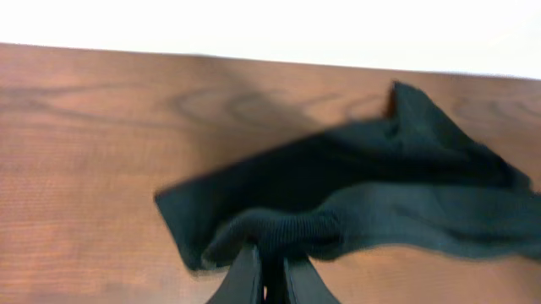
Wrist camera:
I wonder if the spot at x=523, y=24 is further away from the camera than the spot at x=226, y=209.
Yes

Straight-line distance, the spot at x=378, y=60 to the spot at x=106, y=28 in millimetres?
It comes to 462 millimetres.

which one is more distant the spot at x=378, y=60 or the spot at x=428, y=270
Looks like the spot at x=378, y=60.

